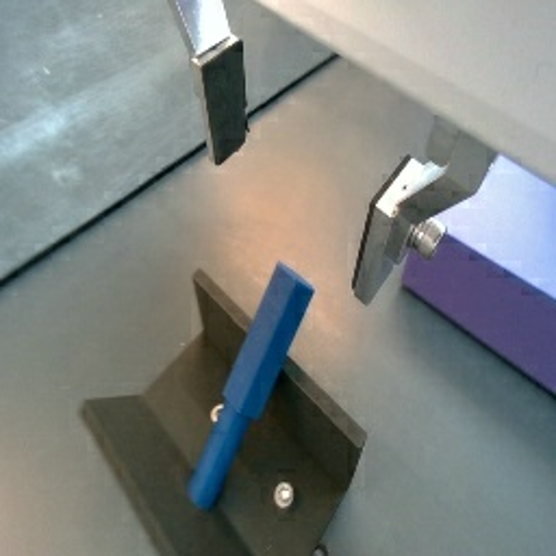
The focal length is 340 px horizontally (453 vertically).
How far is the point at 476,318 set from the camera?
8.94 inches

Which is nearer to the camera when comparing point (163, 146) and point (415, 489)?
point (415, 489)

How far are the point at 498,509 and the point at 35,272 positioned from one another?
0.346m

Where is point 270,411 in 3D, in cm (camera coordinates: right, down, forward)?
(-0.1, 6.1, 20.5)

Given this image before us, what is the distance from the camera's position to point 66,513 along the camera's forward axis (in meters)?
0.184

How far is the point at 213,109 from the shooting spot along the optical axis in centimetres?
15.3

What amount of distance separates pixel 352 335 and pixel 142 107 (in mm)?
261

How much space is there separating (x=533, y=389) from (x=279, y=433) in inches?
6.55

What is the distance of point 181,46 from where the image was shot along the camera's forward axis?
361 millimetres

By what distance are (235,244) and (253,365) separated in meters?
0.146

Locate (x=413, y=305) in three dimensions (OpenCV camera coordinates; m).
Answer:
(0.107, 0.016, 0.254)

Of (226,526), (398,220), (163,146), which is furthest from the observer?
(163,146)

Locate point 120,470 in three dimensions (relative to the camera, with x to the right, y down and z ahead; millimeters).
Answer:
(-71, 68, 158)

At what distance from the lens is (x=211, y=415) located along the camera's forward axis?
0.204m

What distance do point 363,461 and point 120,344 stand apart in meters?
0.173

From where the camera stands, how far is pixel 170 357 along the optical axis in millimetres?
234

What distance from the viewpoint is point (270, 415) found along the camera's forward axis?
204mm

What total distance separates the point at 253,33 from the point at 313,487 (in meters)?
0.386

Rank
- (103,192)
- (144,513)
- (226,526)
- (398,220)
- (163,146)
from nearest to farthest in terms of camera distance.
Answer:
(398,220) < (144,513) < (226,526) < (103,192) < (163,146)

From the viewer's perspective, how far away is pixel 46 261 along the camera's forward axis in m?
0.284

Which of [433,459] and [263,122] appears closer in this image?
[433,459]

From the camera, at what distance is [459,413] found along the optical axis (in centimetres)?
21.0
